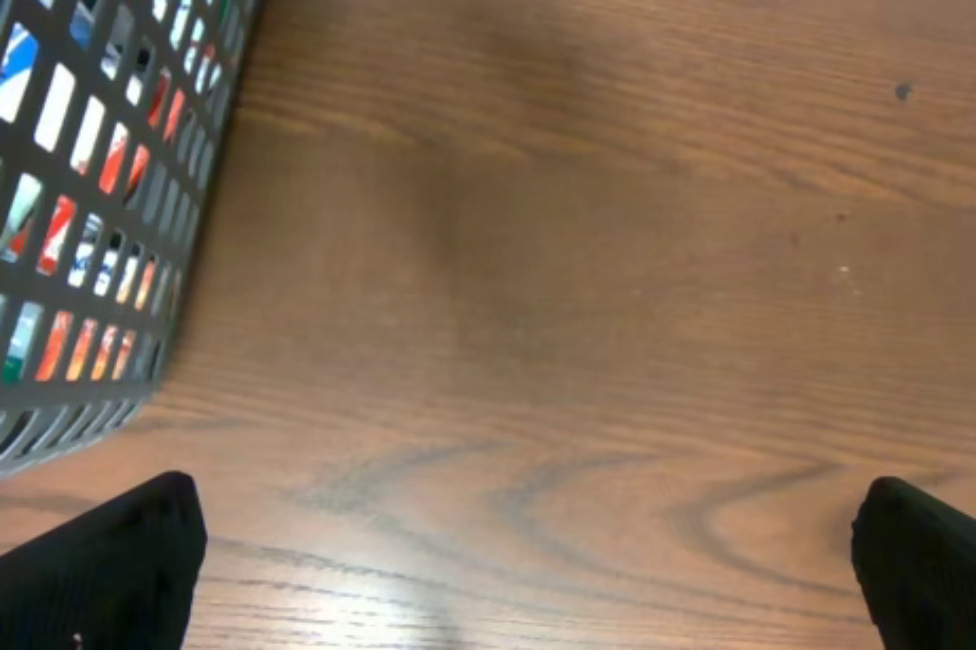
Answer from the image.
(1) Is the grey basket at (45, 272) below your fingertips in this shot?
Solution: No
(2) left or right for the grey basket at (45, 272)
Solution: Left
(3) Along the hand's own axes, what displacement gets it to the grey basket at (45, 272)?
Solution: Left: 15.3 cm; down: 2.6 cm; forward: 12.6 cm
